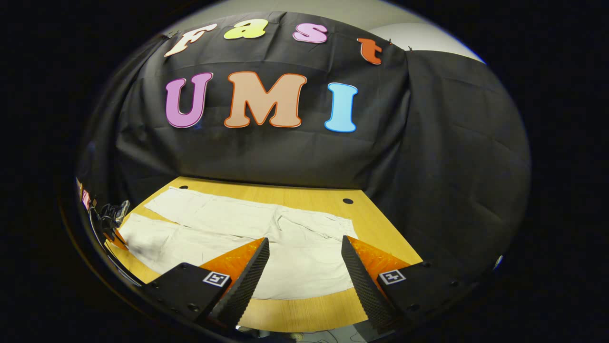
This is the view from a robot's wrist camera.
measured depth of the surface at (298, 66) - 55.9 cm
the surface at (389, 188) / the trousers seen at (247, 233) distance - 88.9 cm
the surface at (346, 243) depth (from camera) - 14.5 cm
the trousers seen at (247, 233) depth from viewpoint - 41.6 cm
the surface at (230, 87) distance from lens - 53.1 cm
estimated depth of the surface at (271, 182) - 76.4 cm
